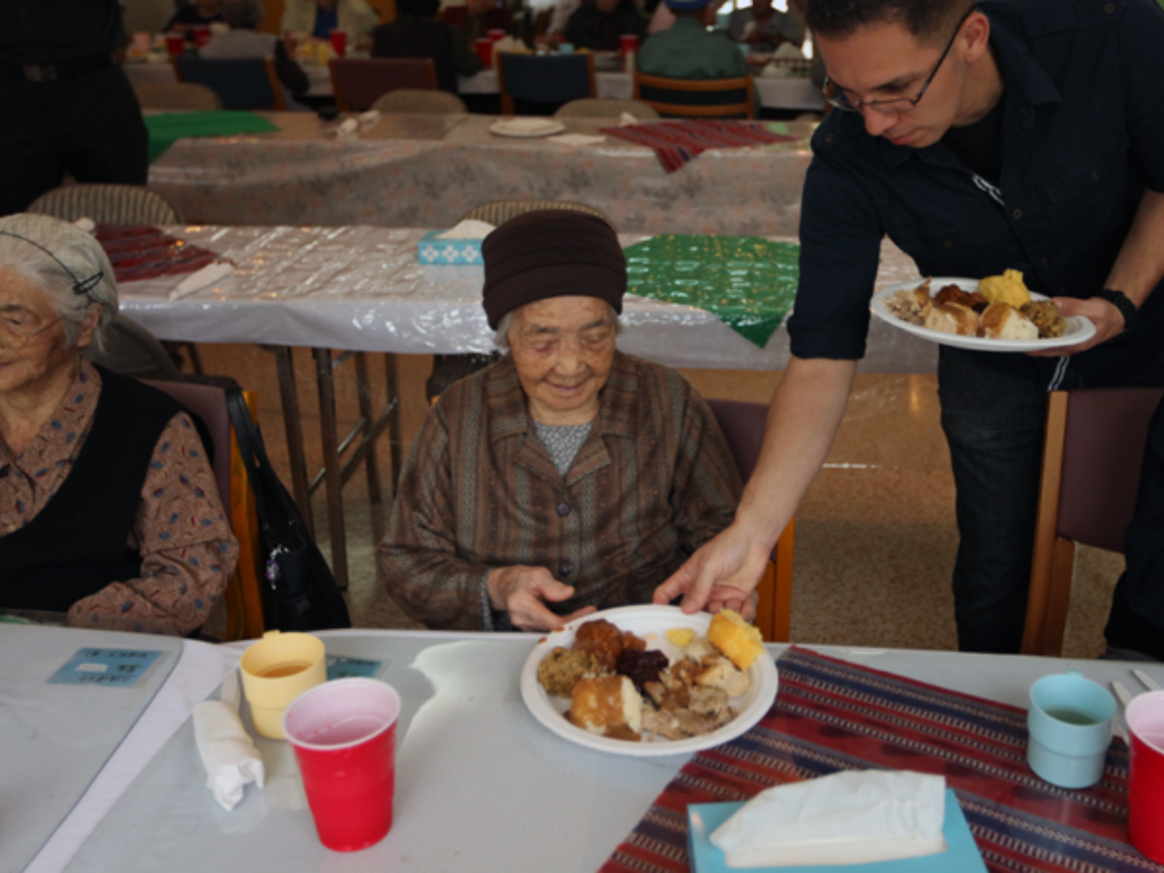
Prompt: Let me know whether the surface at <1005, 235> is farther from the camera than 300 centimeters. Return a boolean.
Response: False

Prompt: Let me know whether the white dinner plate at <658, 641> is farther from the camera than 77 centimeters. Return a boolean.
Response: True

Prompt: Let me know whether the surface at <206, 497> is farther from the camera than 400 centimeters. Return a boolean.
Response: False

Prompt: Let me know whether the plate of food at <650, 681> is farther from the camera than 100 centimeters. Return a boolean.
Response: True

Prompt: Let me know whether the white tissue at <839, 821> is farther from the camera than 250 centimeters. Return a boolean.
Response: False

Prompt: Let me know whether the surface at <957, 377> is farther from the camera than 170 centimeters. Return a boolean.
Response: True

